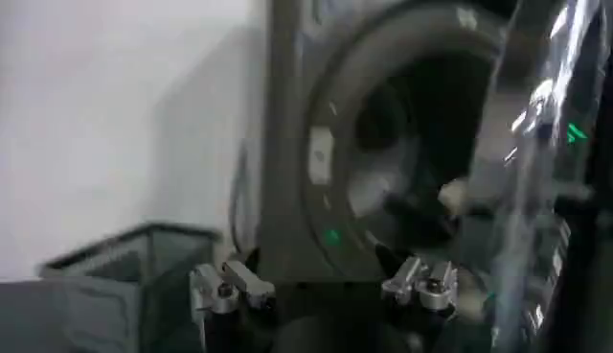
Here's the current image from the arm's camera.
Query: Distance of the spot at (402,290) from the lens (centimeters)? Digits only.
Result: 13.5
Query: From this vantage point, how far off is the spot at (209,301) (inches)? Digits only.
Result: 5.1
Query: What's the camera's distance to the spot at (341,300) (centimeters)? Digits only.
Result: 13.8
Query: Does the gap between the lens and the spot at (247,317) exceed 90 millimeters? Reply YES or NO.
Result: YES
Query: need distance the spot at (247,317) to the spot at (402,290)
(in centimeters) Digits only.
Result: 6.6
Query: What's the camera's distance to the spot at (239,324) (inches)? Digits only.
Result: 4.8
